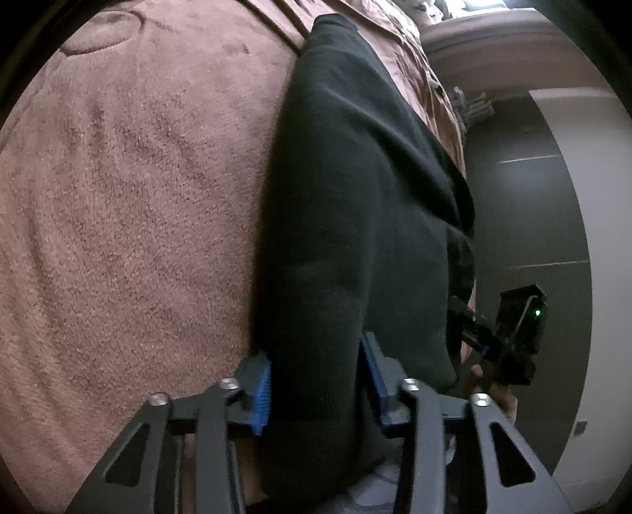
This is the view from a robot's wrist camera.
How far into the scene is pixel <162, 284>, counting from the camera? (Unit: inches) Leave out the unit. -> 3.1
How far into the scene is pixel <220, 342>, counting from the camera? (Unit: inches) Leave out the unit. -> 3.7
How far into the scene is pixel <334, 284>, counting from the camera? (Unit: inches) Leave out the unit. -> 4.1
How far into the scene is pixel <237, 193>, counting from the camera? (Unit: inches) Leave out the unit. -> 4.1
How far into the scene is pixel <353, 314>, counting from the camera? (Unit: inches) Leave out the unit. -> 4.1
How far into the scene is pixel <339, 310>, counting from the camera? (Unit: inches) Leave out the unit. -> 4.0
